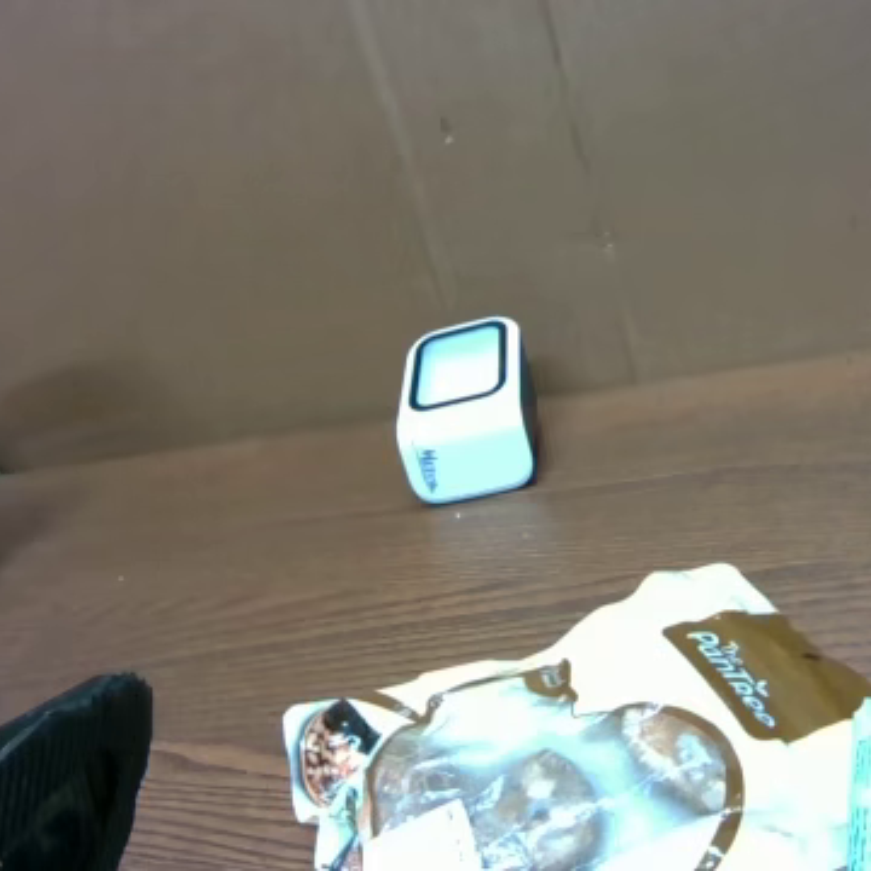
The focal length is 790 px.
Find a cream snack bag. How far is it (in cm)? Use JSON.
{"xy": [630, 751], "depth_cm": 28.9}
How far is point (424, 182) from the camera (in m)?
0.622
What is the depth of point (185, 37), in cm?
62.2
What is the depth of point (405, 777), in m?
0.299
